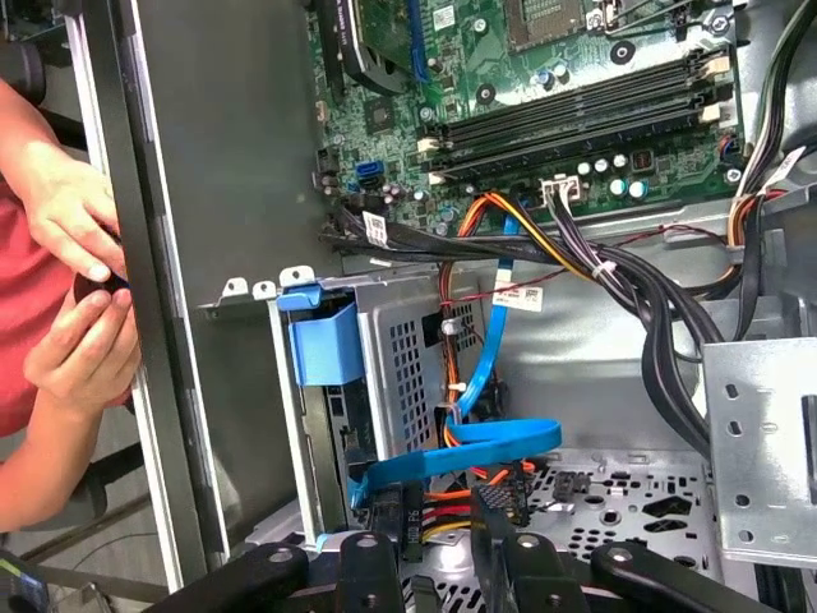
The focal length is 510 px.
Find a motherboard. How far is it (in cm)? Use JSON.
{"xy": [452, 101], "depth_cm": 30.8}
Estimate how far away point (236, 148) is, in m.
0.271
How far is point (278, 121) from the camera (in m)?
0.312
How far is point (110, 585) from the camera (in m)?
0.772
